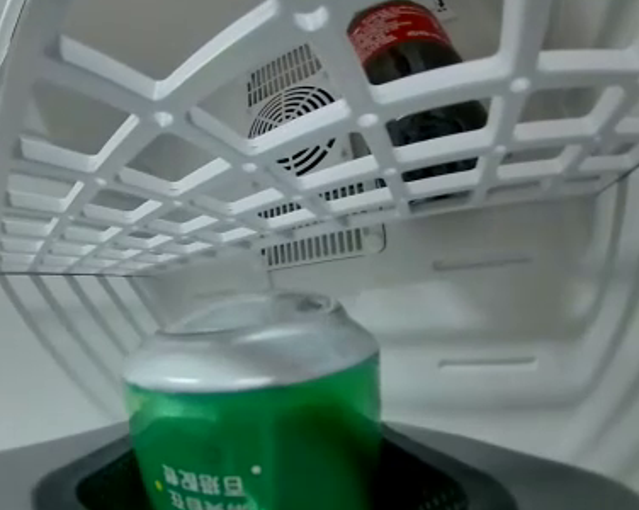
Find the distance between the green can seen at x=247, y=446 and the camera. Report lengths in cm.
It's 4.0 cm away.
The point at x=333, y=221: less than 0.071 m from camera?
nope
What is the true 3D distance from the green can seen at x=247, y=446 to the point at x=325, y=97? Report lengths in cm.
Roughly 21.0 cm.
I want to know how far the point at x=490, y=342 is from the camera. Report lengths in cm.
It's roughly 13.8 cm from the lens.
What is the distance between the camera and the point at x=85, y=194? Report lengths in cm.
The camera is 6.6 cm from the point at x=85, y=194.
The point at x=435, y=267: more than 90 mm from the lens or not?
yep
